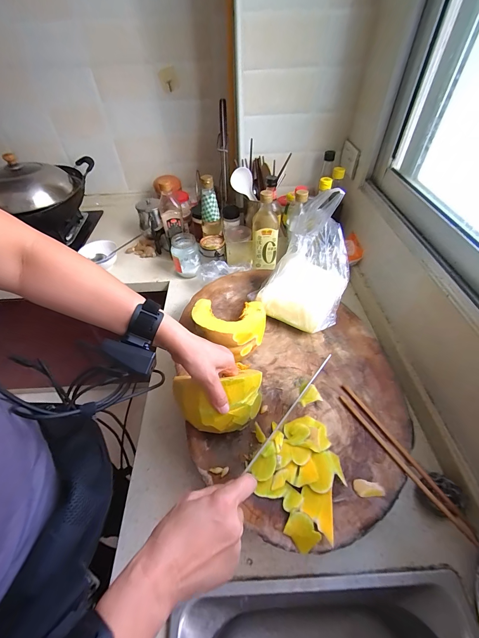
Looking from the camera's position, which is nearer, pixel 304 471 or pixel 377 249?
pixel 304 471

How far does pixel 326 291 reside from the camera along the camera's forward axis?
0.594 meters

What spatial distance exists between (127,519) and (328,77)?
1083mm

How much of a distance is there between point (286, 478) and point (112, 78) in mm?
1323

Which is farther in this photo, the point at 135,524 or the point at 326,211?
the point at 326,211

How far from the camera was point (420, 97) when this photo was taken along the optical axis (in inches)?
23.33

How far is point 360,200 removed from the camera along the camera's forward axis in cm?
79.6

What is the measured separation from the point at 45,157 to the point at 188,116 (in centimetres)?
57.6

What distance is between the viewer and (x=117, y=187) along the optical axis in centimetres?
119.4

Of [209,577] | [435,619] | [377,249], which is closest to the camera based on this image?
[209,577]

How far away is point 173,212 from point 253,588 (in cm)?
85.0

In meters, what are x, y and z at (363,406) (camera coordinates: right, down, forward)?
(0.210, 0.148, 0.474)

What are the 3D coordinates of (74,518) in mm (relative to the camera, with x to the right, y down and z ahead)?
(-192, 233, 326)

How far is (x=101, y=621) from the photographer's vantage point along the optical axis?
20.1 cm

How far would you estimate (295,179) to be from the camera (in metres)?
0.907

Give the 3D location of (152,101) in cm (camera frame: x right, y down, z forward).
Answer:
(-30.9, -77.7, 100.3)

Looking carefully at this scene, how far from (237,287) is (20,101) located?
1.079 meters

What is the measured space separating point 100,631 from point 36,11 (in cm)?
146.7

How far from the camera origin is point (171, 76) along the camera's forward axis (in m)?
0.952

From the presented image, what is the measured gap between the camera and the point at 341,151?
0.860 metres

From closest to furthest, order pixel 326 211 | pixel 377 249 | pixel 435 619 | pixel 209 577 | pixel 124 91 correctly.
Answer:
pixel 209 577, pixel 435 619, pixel 326 211, pixel 377 249, pixel 124 91

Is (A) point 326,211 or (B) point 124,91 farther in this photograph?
(B) point 124,91

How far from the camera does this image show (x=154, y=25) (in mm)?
884
